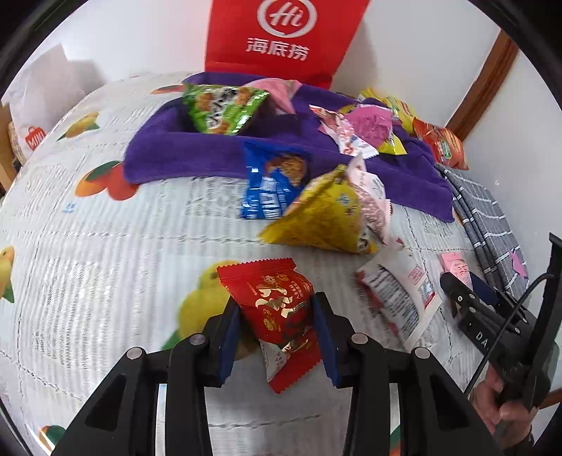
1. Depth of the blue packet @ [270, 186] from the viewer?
Depth: 15.0 cm.
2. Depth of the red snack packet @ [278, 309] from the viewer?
Depth: 10.0 cm.
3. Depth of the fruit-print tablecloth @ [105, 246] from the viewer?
Depth: 12.0 cm.
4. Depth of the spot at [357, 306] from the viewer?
Depth: 14.1 cm.
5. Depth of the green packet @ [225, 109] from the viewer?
Depth: 16.6 cm.
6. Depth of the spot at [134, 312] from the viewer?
Depth: 10.5 cm.
